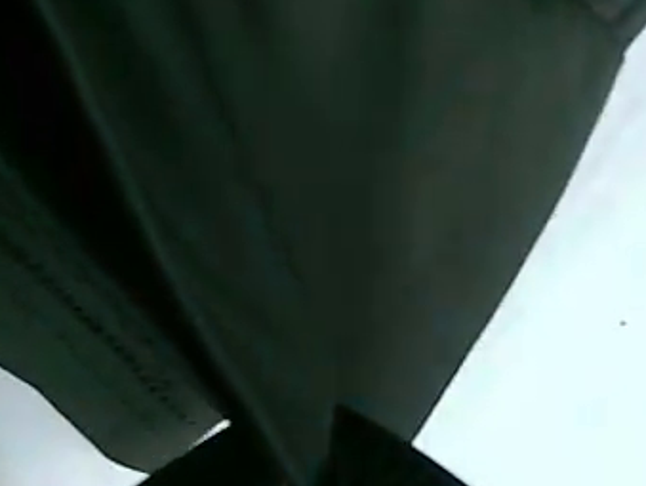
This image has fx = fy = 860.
Question: If I'm looking through this camera, how far away is the spot at pixel (336,202), in meters? Digits only.
Answer: 0.164

Question: Calculate the distance from the spot at pixel (364,435) to the spot at pixel (631,414). In meters, please. Digits only.
Answer: 0.087

Question: Where along the depth axis is the spot at pixel (561,42), counting from the camera, in meters? Digits only.
Answer: 0.160

Question: So how far away from us is the spot at pixel (566,454) in this picture, in meters? Digits only.
Answer: 0.187

Question: Please determine how far apart the spot at pixel (336,202) and the spot at pixel (319,37) are. In meters, please. Digits only.
Answer: 0.030

Question: is the spot at pixel (319,37) nearer to camera compared to the spot at pixel (631,414)
Yes or no?
Answer: yes

